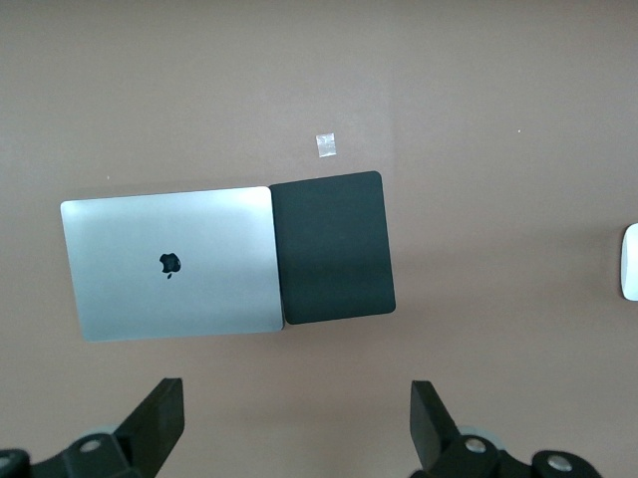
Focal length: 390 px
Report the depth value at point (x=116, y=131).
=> From where the picture was taken, point (x=116, y=131) is about 53.7 centimetres away.
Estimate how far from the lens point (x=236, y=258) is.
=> Point (x=236, y=258) is at a depth of 54.3 centimetres.
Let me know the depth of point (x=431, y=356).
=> Point (x=431, y=356) has a depth from the camera of 57.5 centimetres.
